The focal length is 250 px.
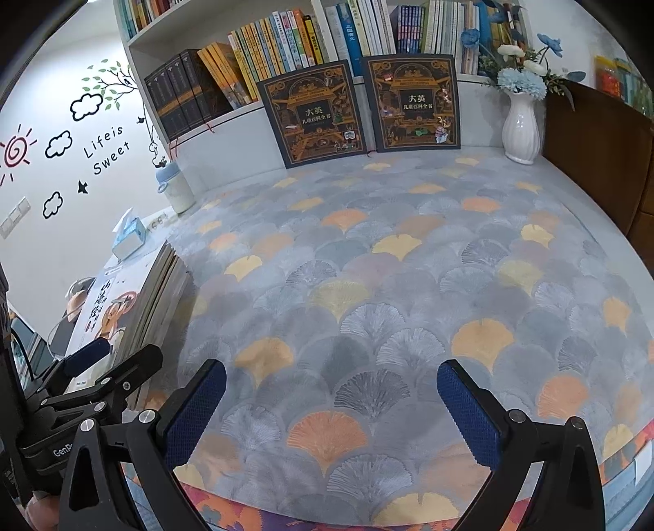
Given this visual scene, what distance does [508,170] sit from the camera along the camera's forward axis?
36.0 centimetres

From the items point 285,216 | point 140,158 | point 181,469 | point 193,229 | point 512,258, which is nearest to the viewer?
point 181,469

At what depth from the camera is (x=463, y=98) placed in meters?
0.391

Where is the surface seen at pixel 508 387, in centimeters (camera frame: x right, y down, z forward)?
(13.6, 7.5, 14.6)

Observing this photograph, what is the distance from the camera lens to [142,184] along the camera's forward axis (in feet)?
4.687

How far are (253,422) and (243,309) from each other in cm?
12.8

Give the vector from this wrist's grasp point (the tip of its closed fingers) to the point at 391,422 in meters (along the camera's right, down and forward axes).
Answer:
(0.042, 0.058, 0.028)

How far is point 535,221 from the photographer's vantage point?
250 millimetres

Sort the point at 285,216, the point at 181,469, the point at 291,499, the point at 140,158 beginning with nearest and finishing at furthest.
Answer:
the point at 291,499 → the point at 181,469 → the point at 285,216 → the point at 140,158

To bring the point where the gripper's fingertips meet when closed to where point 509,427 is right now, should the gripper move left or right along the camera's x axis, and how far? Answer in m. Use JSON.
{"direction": "right", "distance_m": 0.054}

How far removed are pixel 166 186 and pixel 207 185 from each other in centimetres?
14.1

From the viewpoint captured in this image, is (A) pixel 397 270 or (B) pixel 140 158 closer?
(A) pixel 397 270

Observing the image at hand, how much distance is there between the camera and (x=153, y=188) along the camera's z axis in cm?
154.8

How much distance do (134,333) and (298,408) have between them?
19.0 centimetres

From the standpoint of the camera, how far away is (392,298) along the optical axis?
0.753 ft

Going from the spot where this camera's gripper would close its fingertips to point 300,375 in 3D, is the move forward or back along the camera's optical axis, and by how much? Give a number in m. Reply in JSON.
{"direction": "forward", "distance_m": 0.070}

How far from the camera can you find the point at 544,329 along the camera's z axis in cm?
16.3

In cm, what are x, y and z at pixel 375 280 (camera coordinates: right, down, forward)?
(4.6, -1.0, 25.0)

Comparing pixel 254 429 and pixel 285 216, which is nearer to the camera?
pixel 254 429

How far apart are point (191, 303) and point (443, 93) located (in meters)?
0.602

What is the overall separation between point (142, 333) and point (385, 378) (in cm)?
25.5

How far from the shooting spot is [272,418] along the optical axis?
0.585ft

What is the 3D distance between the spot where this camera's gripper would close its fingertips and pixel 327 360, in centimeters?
7.8

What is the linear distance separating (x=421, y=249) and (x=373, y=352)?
13.2cm

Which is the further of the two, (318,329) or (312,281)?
(312,281)

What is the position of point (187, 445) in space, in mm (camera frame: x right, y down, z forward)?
(-49, 54, 65)

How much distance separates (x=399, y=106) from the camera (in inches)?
16.38
